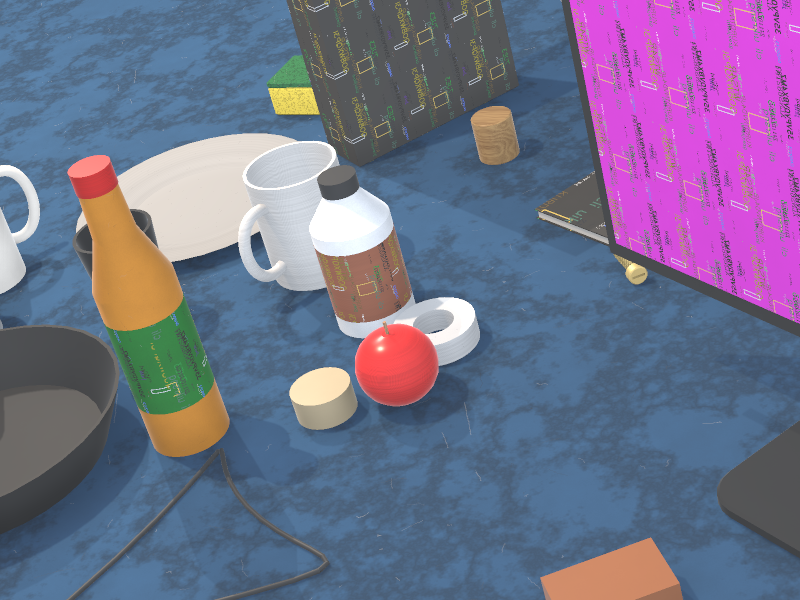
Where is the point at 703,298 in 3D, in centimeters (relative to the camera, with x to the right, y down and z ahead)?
(22.6, -0.1, 119.9)

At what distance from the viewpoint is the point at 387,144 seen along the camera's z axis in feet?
4.969

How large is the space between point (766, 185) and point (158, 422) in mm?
481

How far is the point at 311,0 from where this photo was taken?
1.419 metres

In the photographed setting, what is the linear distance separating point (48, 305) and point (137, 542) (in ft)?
1.232

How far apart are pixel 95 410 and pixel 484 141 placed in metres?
0.426

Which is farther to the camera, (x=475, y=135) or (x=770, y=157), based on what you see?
(x=475, y=135)

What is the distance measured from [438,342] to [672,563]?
11.48 inches

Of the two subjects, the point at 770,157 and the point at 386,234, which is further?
the point at 386,234

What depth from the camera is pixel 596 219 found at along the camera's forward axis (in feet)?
4.302

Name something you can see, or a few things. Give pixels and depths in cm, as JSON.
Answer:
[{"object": "cylinder", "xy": [495, 135], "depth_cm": 143.1}]

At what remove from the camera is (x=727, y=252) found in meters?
1.001

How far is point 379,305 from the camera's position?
1245 millimetres

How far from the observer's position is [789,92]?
2.889 feet

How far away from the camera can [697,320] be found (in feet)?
3.863

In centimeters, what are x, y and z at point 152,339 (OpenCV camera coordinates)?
(-17.4, 2.8, 113.2)

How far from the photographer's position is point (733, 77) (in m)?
0.913
